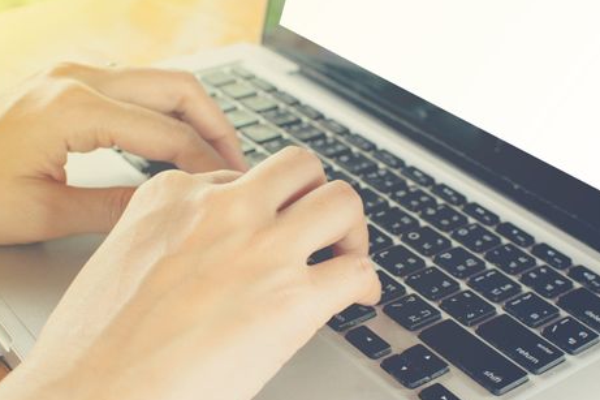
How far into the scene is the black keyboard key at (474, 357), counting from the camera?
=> I'd estimate 16.2 inches.
